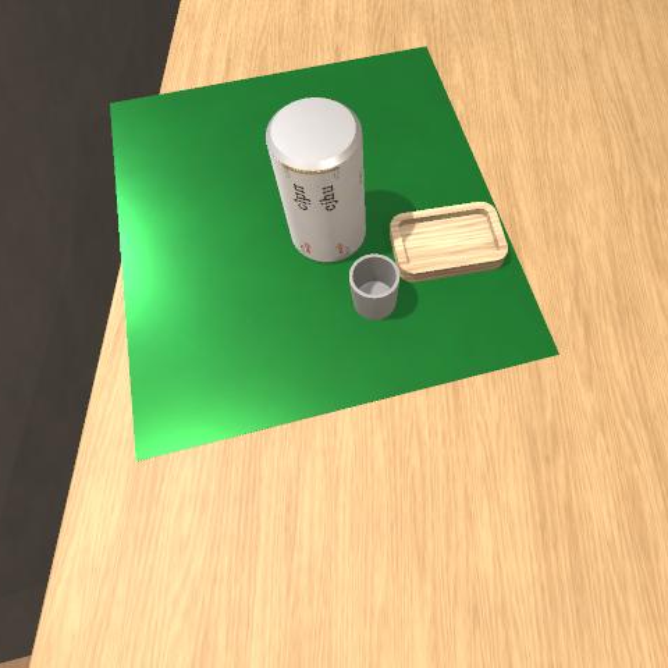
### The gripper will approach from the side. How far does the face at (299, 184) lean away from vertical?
Approximately 0 deg.

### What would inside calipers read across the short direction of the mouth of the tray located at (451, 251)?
Approximately 2in.

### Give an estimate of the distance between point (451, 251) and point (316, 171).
Approximately 6in.

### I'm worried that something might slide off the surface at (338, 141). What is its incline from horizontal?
Approximately 0 deg.

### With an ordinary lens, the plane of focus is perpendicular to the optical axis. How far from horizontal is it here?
Approximately 24 deg.

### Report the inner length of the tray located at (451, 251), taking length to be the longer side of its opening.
Approximately 3in.

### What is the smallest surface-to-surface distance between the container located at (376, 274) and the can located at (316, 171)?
Approximately 1in.

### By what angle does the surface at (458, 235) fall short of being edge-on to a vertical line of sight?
Approximately 90 deg.

